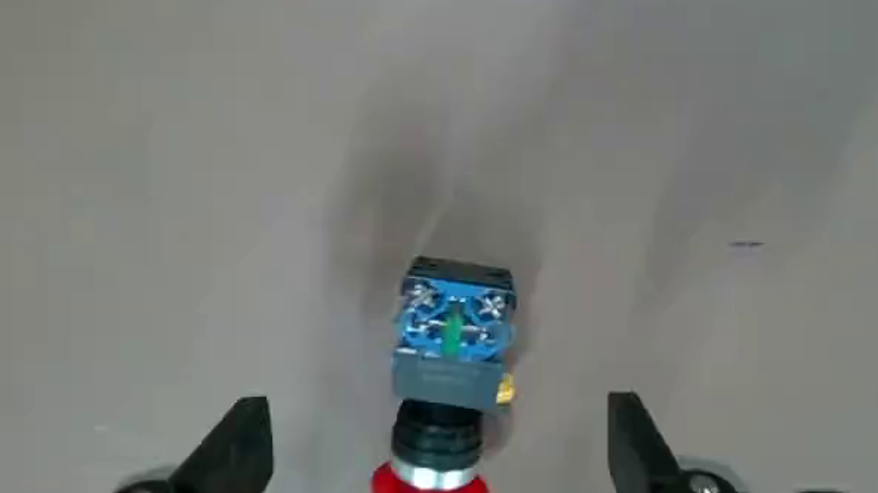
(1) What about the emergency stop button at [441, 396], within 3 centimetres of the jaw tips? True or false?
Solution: True.
